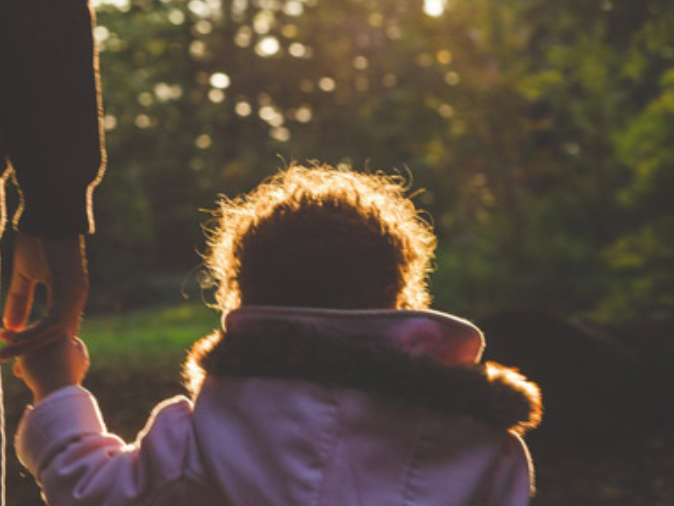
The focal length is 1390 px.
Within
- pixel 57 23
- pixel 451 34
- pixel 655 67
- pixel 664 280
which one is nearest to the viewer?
pixel 57 23

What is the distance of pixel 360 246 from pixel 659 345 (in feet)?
23.0

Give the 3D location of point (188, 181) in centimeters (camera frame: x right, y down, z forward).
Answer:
(-376, -180, 3518)

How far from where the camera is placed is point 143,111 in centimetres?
2315

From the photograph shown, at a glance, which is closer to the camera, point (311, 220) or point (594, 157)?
point (311, 220)

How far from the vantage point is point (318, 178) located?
2.47 meters

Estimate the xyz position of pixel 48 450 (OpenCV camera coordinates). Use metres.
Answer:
(-0.48, 0.33, 2.28)

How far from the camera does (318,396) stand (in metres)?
2.18

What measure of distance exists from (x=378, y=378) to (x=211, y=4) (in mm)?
33008

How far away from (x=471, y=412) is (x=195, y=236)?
33.4 m

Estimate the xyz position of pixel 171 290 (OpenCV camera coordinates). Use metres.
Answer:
(-3.94, 0.90, 32.89)

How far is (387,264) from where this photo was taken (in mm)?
2334

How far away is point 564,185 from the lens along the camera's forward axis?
19584mm

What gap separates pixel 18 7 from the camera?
211cm

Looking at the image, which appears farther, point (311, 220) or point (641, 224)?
point (641, 224)

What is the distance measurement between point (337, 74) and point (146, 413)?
978 inches

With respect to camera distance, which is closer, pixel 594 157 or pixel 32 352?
pixel 32 352

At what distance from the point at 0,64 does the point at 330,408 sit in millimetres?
739

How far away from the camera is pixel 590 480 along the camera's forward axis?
749 cm

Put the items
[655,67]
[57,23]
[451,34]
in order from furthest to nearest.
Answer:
[655,67]
[451,34]
[57,23]

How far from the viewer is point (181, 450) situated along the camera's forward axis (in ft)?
7.29

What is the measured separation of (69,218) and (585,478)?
5.75 metres

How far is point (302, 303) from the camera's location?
2.32 m
